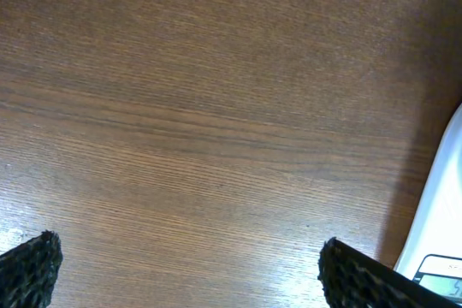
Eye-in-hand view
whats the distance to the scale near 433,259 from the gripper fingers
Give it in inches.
8.8

